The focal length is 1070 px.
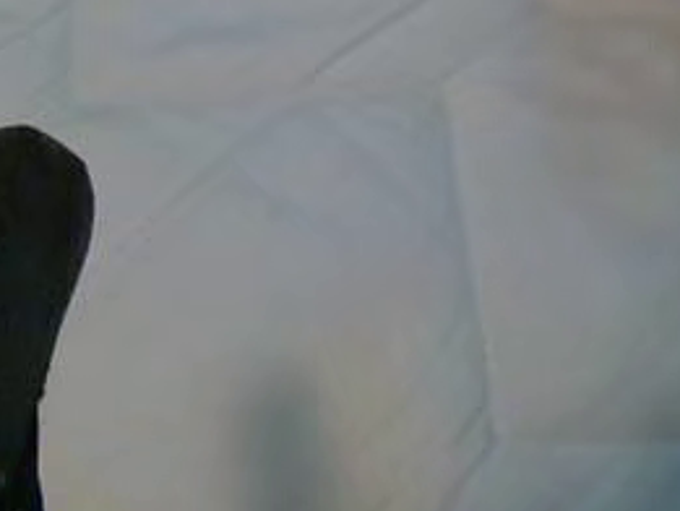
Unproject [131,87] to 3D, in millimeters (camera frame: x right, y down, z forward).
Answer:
(-53, -42, 264)

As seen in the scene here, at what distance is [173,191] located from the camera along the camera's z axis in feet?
0.823

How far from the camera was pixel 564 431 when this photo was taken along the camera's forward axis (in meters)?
0.227

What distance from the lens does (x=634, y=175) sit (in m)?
0.244

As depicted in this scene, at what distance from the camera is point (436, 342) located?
0.232 m

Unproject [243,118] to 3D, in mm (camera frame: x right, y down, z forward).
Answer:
(-24, -33, 257)

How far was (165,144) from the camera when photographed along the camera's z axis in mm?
256

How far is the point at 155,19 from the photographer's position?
10.67 inches

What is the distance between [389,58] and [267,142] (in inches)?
1.45

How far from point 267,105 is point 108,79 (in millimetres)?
42

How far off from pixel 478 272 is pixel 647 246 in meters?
0.038

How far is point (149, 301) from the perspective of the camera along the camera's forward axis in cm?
24.0

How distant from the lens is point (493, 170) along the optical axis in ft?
0.805

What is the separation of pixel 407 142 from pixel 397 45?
2.7 centimetres

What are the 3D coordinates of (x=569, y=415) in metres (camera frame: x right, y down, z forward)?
(0.047, 0.033, 0.228)

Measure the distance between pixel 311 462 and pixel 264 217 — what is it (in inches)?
2.20

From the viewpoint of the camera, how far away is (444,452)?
22.5cm

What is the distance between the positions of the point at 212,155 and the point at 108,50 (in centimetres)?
4.3
